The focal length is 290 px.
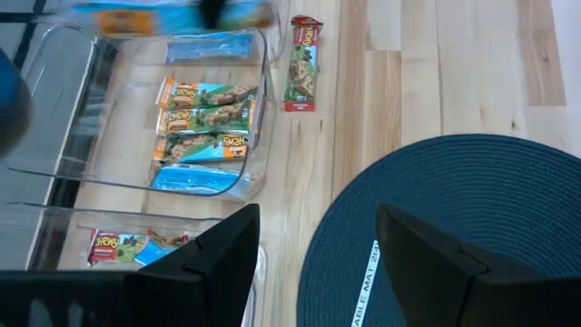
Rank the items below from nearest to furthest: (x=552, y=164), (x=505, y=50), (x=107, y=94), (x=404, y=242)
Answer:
(x=404, y=242), (x=552, y=164), (x=505, y=50), (x=107, y=94)

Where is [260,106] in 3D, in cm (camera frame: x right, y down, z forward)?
(-3.8, -7.0, 34.5)

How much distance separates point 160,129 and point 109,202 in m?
0.113

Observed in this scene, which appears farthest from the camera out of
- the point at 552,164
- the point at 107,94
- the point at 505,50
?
the point at 107,94

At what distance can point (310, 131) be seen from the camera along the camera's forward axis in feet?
1.178

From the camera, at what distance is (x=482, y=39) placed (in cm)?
36.0

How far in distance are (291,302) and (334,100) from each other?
0.239 meters

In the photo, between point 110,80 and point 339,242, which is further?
point 110,80

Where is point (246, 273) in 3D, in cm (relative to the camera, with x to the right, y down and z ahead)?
(-1.4, 3.2, 8.7)

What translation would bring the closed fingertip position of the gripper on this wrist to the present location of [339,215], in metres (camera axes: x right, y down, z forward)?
(0.042, 0.035, 0.215)

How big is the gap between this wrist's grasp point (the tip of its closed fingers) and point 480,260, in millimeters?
56

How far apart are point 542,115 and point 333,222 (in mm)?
264

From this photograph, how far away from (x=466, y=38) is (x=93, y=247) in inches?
20.30

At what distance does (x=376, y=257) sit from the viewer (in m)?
0.309

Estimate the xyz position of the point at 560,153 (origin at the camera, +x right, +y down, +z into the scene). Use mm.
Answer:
(286, -15, 310)

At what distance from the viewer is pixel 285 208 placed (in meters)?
0.338

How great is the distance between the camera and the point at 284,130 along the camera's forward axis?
0.364 m

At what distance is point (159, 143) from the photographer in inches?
14.31

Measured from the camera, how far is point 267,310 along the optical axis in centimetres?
31.2

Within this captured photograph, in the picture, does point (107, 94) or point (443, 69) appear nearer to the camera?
point (443, 69)

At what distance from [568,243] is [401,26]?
0.304 meters

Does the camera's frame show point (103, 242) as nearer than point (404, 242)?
No

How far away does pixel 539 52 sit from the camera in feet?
1.135

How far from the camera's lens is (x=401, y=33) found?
1.241 feet

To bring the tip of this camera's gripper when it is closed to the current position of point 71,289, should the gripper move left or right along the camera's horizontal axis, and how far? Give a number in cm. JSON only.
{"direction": "left", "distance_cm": 3.6}

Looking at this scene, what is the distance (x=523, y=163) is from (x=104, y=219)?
1.608ft

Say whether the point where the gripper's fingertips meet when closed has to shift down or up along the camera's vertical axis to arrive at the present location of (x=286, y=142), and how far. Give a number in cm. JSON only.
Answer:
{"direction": "up", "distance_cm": 4.9}
